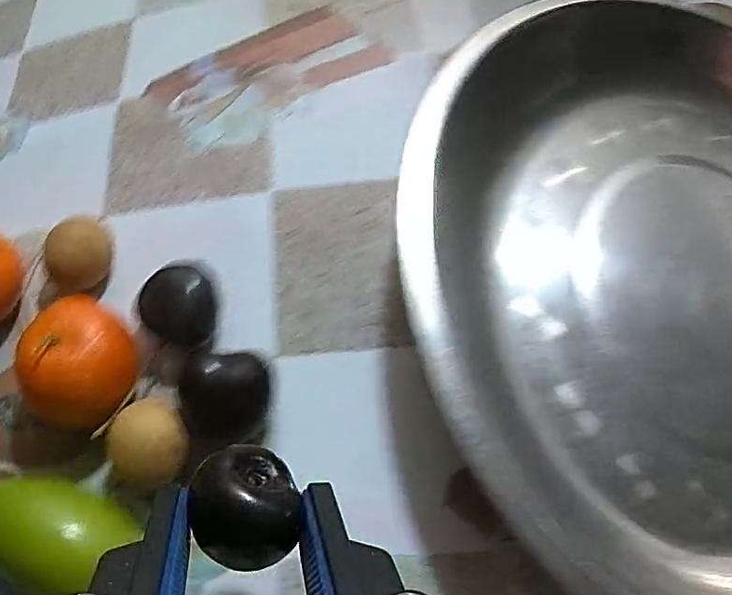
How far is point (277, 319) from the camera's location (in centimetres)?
18.1

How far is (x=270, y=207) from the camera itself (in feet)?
0.648

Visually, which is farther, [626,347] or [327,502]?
[626,347]

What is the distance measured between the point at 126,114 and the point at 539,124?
6.62 inches

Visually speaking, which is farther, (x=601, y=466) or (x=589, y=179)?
(x=589, y=179)

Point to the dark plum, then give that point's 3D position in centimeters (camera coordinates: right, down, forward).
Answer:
[246,520], at (-2.2, 4.3, 10.3)

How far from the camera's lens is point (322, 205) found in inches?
7.74

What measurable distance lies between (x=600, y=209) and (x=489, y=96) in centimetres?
5.5

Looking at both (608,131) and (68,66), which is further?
(68,66)

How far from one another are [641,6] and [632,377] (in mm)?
147

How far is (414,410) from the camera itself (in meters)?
0.167

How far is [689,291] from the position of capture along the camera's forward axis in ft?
0.586

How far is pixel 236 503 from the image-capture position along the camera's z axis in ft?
0.339

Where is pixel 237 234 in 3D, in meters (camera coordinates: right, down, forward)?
(-0.044, -0.022, 0.194)

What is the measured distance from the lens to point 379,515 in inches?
6.09

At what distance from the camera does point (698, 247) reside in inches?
7.29

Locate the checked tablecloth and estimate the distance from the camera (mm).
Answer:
[334,218], 194 mm

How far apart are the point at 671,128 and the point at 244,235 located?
17.8 centimetres

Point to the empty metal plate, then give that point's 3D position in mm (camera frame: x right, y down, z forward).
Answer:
(679,311), at (109, 2, 176)

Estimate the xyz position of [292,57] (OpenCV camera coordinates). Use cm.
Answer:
(-2.7, -10.2, 22.6)
